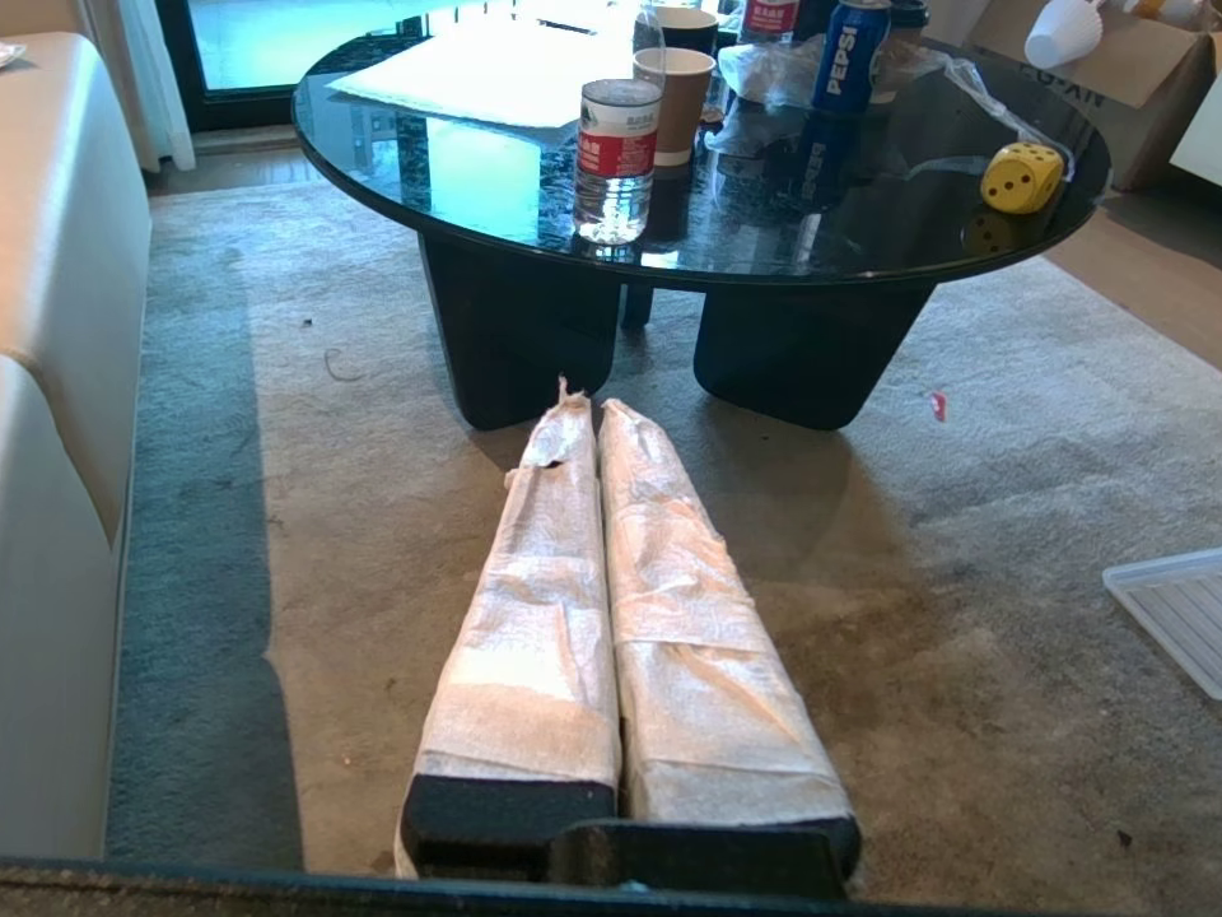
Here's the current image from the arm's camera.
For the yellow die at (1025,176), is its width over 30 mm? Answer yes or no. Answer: yes
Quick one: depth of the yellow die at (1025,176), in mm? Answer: 752
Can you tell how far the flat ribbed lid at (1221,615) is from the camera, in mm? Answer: 978
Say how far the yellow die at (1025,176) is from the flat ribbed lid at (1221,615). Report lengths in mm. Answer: 624
